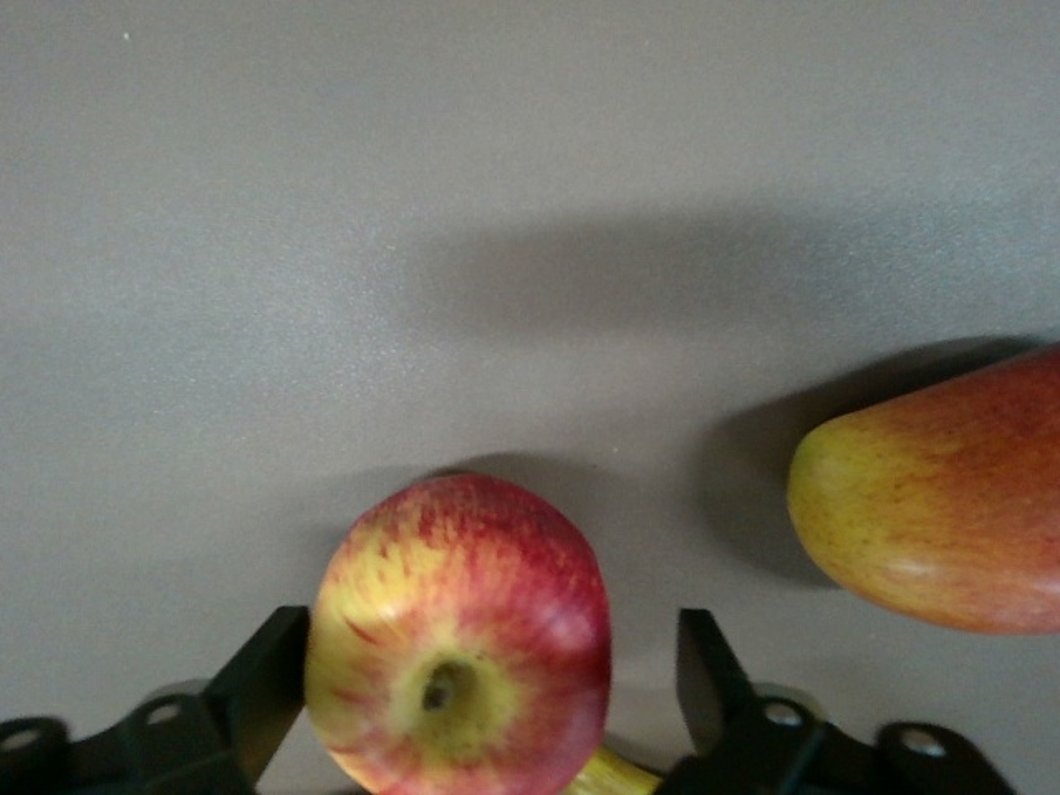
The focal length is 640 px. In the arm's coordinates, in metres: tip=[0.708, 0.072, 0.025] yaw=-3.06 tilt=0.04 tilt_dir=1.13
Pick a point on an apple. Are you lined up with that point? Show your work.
Apple: pixel (461, 638)
Where the gripper would land: (495, 647)
Gap right in the picture ≈ -0.003 m
Gap up in the picture ≈ 0.019 m
Picture right, in the arm's axes = (cos(yaw), sin(yaw)) = (cos(-3.06), sin(-3.06)) = (-0.997, -0.082)
Picture up, in the arm's axes = (-sin(yaw), cos(yaw)) = (0.082, -0.997)
Move = gap right × picture right + gap up × picture up = -0.003 × (-0.997, -0.082) + 0.019 × (0.082, -0.997) = (0.005, -0.019) m
Target = tip + move = (0.708, 0.072) + (0.005, -0.019) = (0.713, 0.053) m
Distance to move = √(0.005² + (-0.019)²) = 0.01965 m
Lined up (within 0.02 m)? 0.01965 < 0.02, so yes
